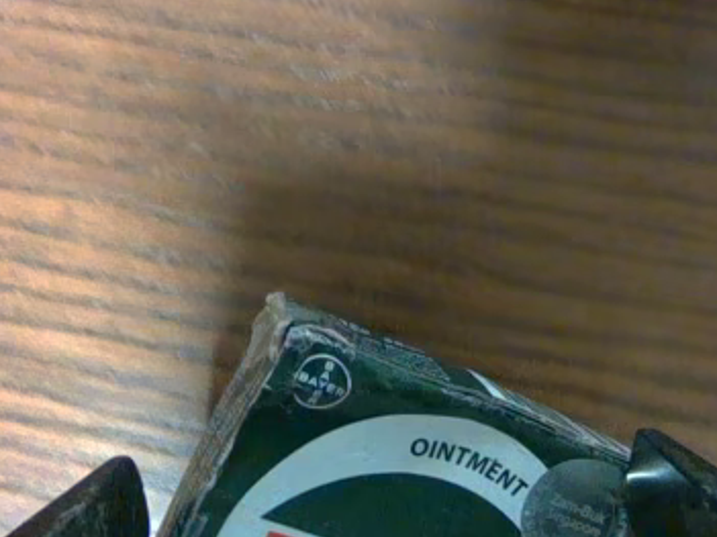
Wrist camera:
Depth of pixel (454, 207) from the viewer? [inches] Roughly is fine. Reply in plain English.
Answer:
Looking through the camera, pixel (454, 207) is about 5 inches away.
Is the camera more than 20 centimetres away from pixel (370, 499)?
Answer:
No
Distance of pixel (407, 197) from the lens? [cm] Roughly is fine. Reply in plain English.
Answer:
The range from the camera to pixel (407, 197) is 12 centimetres.
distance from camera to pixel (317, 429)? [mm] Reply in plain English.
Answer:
The range from the camera to pixel (317, 429) is 82 millimetres.
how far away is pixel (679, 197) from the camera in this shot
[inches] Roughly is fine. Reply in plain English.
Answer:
The distance between the lens and pixel (679, 197) is 5 inches.
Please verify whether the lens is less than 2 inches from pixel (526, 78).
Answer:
No
